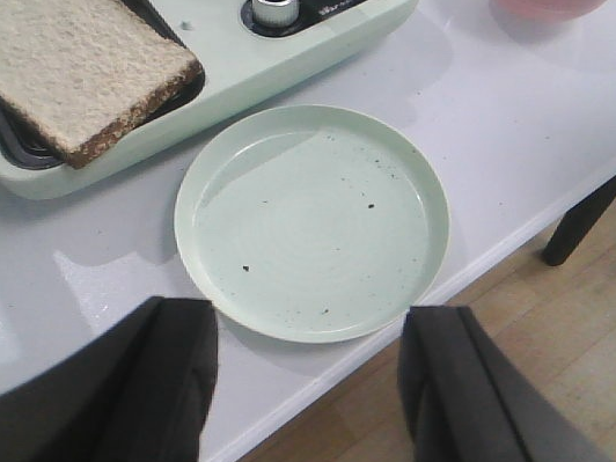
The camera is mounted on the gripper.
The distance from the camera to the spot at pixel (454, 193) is 416 millimeters.
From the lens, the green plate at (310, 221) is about 396 millimeters away.
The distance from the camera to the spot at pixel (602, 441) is 1074 millimeters.
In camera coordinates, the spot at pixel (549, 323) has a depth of 1183 millimeters.
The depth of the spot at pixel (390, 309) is 364 millimeters.
